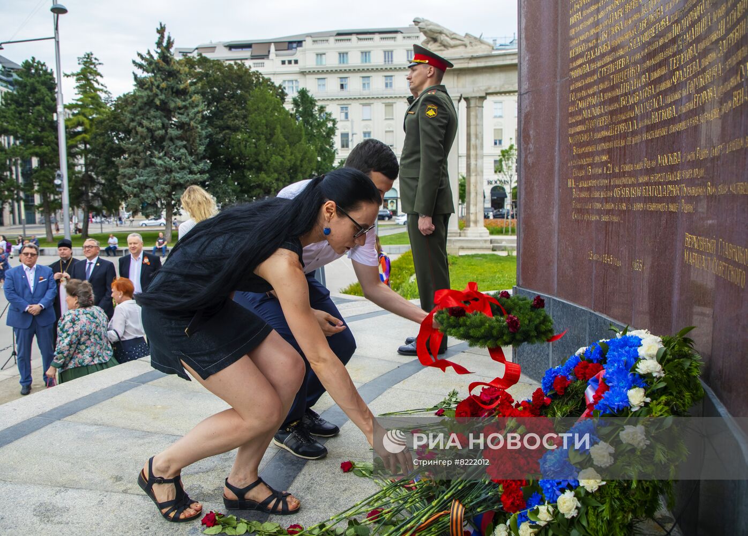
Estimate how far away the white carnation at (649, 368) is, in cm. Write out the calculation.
Edges: (636, 368), (663, 373)
Physical span: about 9.7 cm
Span in the image = sqrt((663 - 636)^2 + (373 - 368)^2) = 27 px
Focal length: about 630 px
Distance = focal length * physical span / span in the image = 630 * 9.7 / 27 = 226.3 cm
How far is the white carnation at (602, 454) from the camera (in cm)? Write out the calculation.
Edges: (602, 441), (602, 467)
Physical span: about 8.3 cm
Span in the image = 467 - 441 = 26 px
Distance = focal length * physical span / span in the image = 630 * 8.3 / 26 = 201.1 cm
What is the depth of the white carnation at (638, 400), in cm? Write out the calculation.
Edges: (631, 410), (650, 398)
Physical span: about 7.7 cm
Span in the image = sqrt((650 - 631)^2 + (410 - 398)^2) = 22 px
Distance = focal length * physical span / span in the image = 630 * 7.7 / 22 = 220.5 cm
